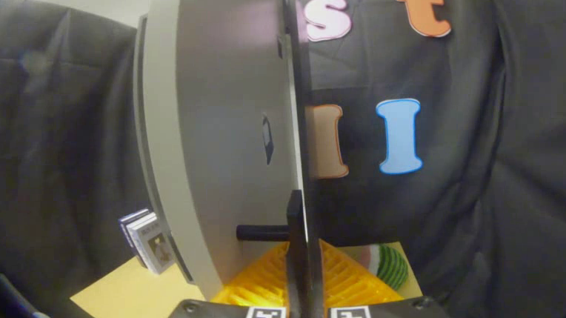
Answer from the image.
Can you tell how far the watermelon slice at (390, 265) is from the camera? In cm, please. 61.5 cm
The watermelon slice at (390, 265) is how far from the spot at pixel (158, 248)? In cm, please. 80.5 cm
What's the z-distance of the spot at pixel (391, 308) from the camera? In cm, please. 6.3 cm
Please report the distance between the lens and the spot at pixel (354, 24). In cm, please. 71.6 cm
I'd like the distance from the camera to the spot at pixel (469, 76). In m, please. 0.598 m
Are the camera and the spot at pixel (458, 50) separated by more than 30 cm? yes
